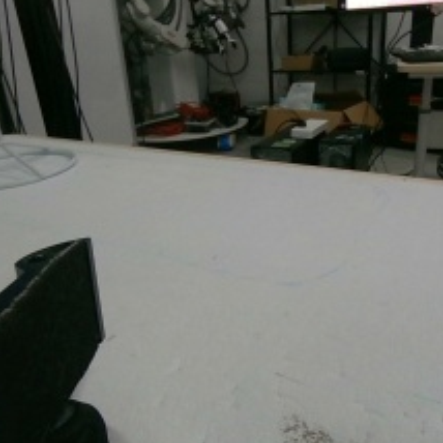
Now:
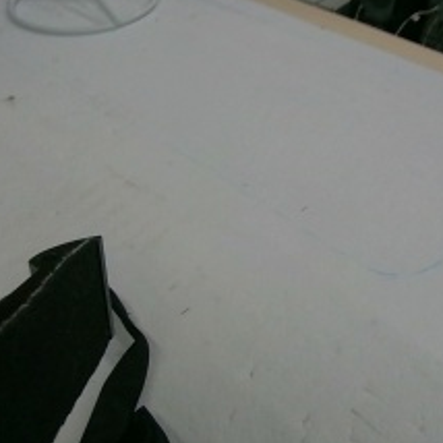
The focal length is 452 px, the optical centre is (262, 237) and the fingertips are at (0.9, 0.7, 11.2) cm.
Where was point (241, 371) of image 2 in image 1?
[168, 368]
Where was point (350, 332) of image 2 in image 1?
[266, 324]
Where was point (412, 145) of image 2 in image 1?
[299, 209]
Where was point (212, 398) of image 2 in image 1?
[142, 392]
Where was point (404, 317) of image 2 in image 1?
[312, 306]
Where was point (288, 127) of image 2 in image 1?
[195, 213]
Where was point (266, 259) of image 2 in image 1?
[184, 292]
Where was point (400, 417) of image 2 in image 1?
[321, 369]
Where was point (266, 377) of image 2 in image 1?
[192, 367]
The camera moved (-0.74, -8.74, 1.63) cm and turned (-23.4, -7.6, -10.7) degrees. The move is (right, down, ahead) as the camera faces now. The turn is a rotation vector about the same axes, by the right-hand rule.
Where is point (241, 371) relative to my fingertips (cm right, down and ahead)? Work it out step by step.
Match in image 1: (168, 368)
Lens distortion: small
Corrected for the turn = (168, 368) rotated by (23.4, 7.6, 10.7) degrees = (227, 166)
Shift in y = 166 - 371 = -205 px
Pixels from centre = 166 - 237 = -71 px
Depth = (focal length · move down - pixels from centre · move ahead) / shift = (452 · (-8.74) - (-71) · 1.63) / (-205) = (-3950.48 - (-115.73)) / (-205) = -3834.75 / (-205) = 18.7 cm
Right of the camera = (x - centre x) · depth / focal length = (241 - 262) · 18.7 / 452 = -0.9 cm
Down from the camera = (y - centre y) · depth / focal length = (371 - 237) · 18.7 / 452 = 5.5 cm
From the fingertips = (right, down, depth) - fingertips = (-0.9, 5.5, 18.7) - (0.9, 0.7, 11.2) = (-1.8, 4.8, 7.5) cm
Would the fingertips close on that exact spot? no
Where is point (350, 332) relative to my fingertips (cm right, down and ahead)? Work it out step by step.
Match in image 1: (266, 324)
Lens distortion: small
Corrected for the turn = (266, 324) rotated by (23.4, 7.6, 10.7) degrees = (328, 143)
Shift in y = 143 - 332 = -189 px
Pixels from centre = 143 - 237 = -94 px
Depth = (focal length · move down - pixels from centre · move ahead) / shift = (452 · (-8.74) - (-94) · 1.63) / (-189) = (-3950.48 - (-153.22)) / (-189) = -3797.26 / (-189) = 20.1 cm
Right of the camera = (x - centre x) · depth / focal length = (350 - 262) · 20.1 / 452 = 3.9 cm
Down from the camera = (y - centre y) · depth / focal length = (332 - 237) · 20.1 / 452 = 4.2 cm
From the fingertips = (right, down, depth) - fingertips = (3.9, 4.2, 20.1) - (0.9, 0.7, 11.2) = (3.0, 3.5, 8.9) cm
Would the fingertips close on that exact spot? no
